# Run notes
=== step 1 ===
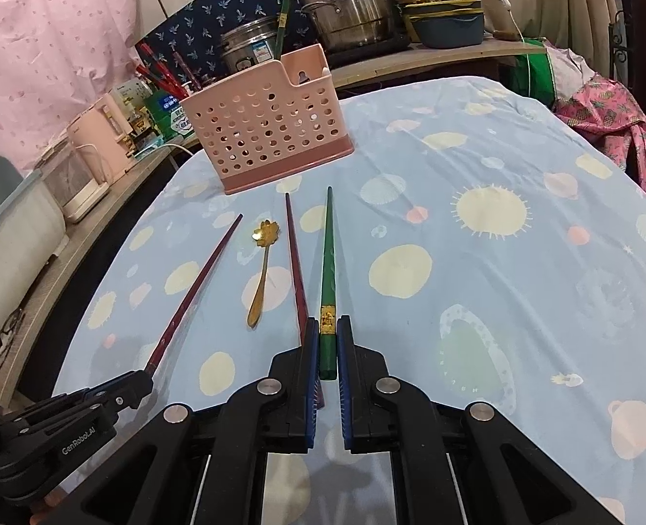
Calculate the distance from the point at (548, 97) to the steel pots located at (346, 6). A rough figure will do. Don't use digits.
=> sixty-six centimetres
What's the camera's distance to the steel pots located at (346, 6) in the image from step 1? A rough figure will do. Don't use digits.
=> sixty-four centimetres
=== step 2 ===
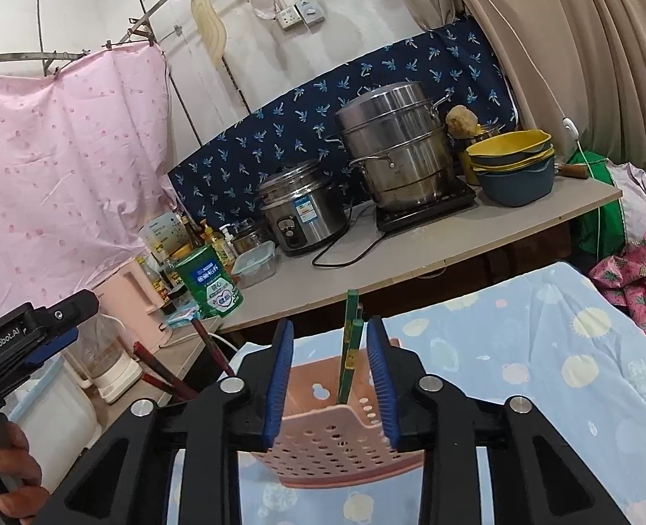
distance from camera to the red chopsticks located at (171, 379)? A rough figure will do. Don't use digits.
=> twenty-three centimetres
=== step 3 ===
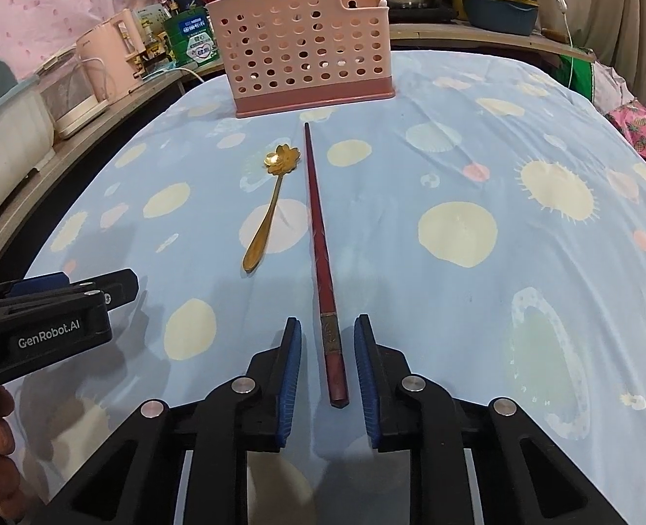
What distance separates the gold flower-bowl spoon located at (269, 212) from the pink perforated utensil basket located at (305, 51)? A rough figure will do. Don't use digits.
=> nineteen centimetres
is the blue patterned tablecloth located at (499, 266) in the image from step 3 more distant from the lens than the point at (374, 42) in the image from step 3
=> no
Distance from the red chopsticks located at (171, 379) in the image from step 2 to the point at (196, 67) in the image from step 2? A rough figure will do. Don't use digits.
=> one hundred thirty-eight centimetres
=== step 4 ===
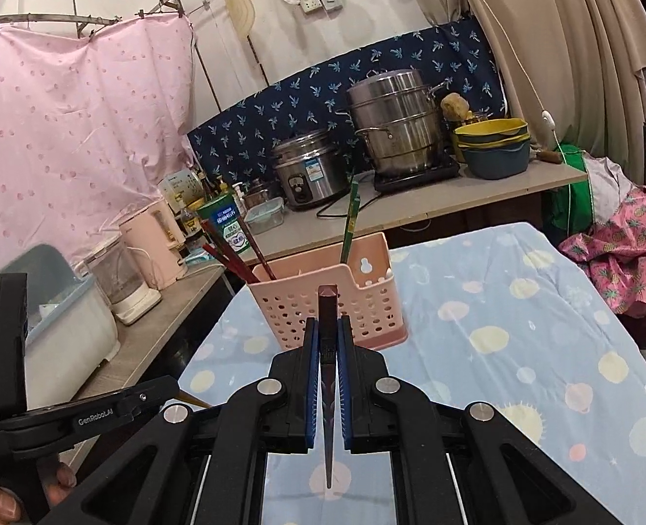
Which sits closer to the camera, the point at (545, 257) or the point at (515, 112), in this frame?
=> the point at (545, 257)
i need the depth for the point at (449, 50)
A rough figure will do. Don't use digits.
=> ninety-one centimetres
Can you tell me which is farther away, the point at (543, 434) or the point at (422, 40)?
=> the point at (422, 40)
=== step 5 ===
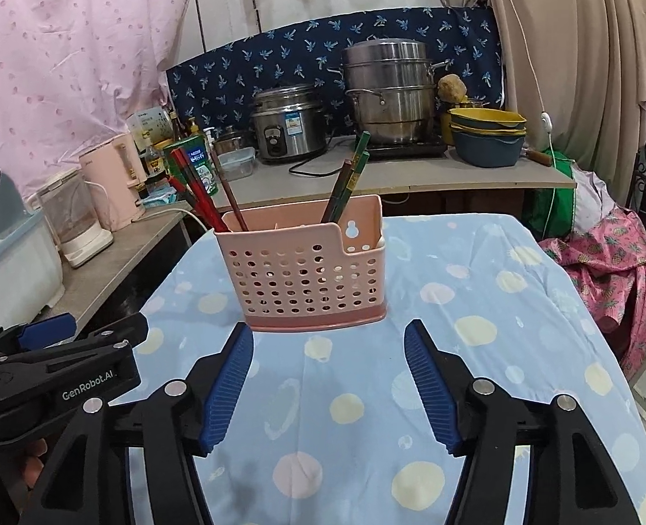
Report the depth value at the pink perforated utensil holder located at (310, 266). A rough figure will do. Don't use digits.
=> thirty-three centimetres
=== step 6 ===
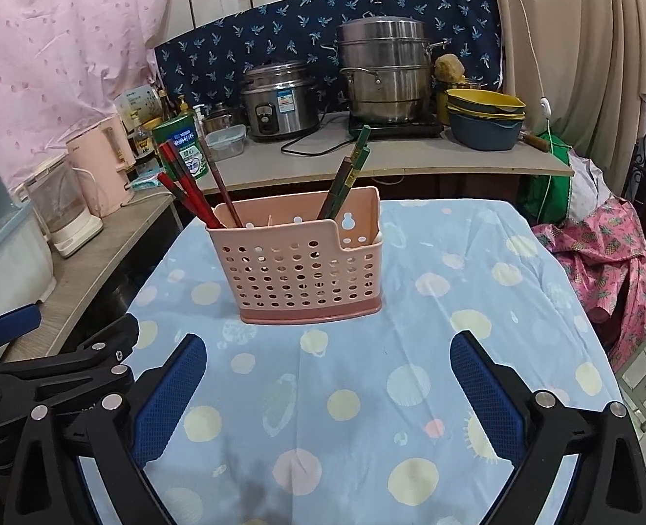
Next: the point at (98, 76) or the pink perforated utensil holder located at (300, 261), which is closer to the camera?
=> the pink perforated utensil holder located at (300, 261)
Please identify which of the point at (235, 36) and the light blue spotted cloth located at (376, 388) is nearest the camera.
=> the light blue spotted cloth located at (376, 388)
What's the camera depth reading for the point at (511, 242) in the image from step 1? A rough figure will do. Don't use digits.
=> nineteen centimetres
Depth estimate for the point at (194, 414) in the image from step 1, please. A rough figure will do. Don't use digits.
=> seven centimetres
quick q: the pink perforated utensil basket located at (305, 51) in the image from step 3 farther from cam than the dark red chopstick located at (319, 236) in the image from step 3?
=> yes
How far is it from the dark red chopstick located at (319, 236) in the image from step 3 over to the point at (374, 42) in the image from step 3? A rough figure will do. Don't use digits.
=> twenty-three centimetres
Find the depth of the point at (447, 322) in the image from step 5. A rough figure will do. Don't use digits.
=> thirty-five centimetres
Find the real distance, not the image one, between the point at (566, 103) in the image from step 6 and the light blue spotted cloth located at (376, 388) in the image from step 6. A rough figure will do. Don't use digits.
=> one hundred twenty-eight centimetres
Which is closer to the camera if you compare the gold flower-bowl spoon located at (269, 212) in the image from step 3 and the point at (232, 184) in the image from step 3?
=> the gold flower-bowl spoon located at (269, 212) in the image from step 3
